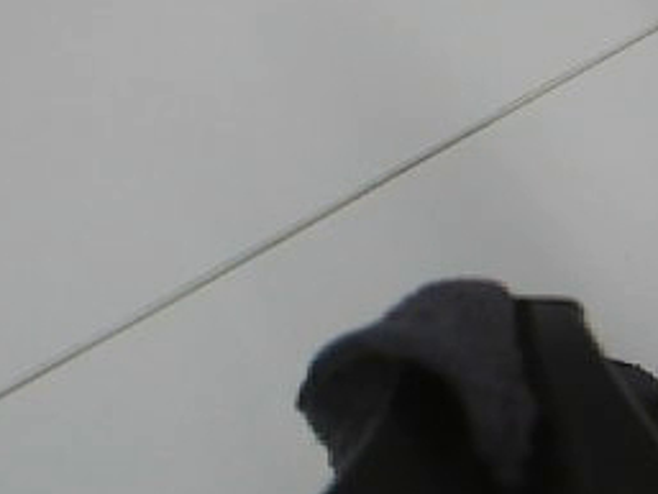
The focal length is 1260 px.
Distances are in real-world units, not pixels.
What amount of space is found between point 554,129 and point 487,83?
0.134ft

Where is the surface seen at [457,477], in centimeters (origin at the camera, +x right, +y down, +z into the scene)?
(0.9, 1.6, 8.9)

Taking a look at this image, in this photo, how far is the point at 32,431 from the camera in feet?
1.747

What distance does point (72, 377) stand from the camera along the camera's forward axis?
0.540m

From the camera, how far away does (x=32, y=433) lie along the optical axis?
532mm

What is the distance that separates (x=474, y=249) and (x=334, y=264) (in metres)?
0.059

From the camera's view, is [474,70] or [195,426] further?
[474,70]

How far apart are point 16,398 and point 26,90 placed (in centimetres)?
15.9

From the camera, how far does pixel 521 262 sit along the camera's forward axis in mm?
513

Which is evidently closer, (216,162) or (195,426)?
(195,426)

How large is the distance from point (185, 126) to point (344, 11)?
0.304ft

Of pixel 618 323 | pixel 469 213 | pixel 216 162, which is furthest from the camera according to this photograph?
pixel 216 162

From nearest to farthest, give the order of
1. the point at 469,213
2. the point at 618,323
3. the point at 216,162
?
the point at 618,323, the point at 469,213, the point at 216,162

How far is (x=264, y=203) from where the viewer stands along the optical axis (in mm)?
560

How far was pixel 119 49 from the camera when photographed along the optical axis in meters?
0.625

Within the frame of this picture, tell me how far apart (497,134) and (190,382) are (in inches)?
6.40

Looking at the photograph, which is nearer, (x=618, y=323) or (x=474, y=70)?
(x=618, y=323)

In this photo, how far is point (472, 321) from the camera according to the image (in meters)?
0.112

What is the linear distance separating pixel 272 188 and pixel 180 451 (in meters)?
0.118

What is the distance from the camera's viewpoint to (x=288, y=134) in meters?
0.574

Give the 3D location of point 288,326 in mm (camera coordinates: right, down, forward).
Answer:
(-16, 31, 527)

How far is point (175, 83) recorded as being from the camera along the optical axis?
23.85 inches

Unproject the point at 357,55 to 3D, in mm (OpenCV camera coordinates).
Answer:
(12, -89, 589)
